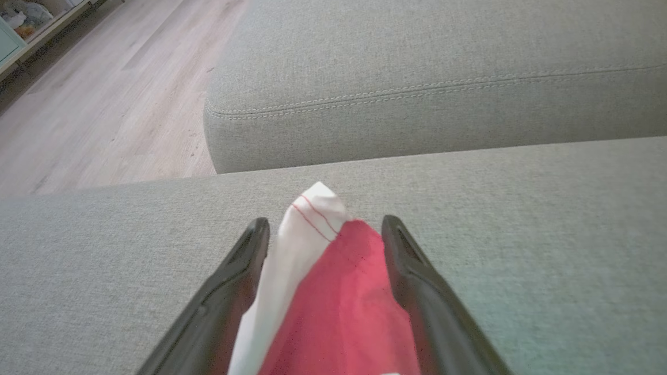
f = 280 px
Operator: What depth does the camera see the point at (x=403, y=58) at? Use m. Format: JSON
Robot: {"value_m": 0.287}
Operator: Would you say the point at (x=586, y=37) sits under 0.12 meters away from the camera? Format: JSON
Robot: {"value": false}
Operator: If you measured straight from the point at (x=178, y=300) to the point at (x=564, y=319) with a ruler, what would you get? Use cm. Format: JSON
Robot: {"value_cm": 17.7}
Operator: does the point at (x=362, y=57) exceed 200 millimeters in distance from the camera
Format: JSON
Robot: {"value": true}
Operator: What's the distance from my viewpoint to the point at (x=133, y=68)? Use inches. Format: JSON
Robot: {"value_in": 51.7}
